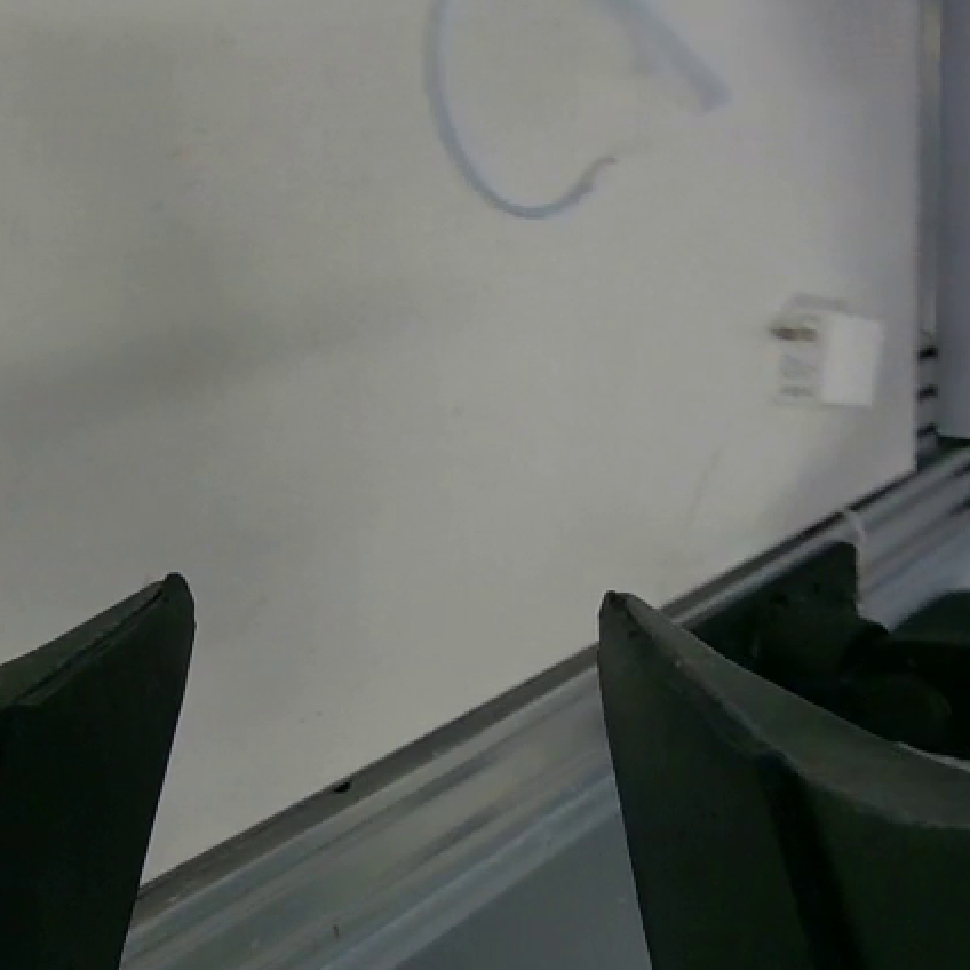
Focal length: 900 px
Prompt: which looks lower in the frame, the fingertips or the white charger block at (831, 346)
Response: The fingertips.

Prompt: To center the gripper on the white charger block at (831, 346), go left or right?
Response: Right.

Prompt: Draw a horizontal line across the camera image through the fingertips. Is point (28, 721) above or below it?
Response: Below.

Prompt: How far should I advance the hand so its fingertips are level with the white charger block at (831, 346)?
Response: 12 in.

